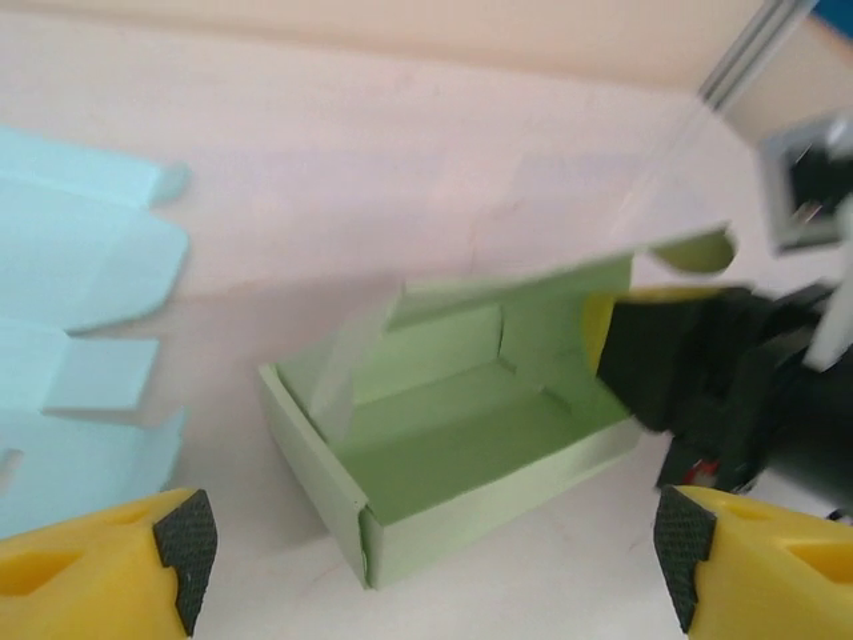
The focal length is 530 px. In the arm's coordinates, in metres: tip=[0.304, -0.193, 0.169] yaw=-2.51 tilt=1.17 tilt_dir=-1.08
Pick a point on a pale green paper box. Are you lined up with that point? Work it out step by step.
Pale green paper box: pixel (467, 447)
Where the gripper would land if it went straight down: below the picture
Offset right in the picture ≈ 0.066 m
Offset up in the picture ≈ 0.090 m
Picture right, in the arm's axes = (cos(yaw), sin(yaw)) = (cos(-2.51), sin(-2.51)) = (-0.807, -0.590)
Picture up, in the arm's axes = (-sin(yaw), cos(yaw)) = (0.590, -0.807)
Move = offset right × picture right + offset up × picture up = 0.066 × (-0.807, -0.590) + 0.090 × (0.590, -0.807) = (0.000, -0.112) m
Target = tip + move = (0.304, -0.193) + (0.000, -0.112) = (0.304, -0.305) m
Length of the move = √(0.000² + (-0.112)²) = 0.112 m
Lined up (within 0.02 m)? 0.112 ≥ 0.02, so no
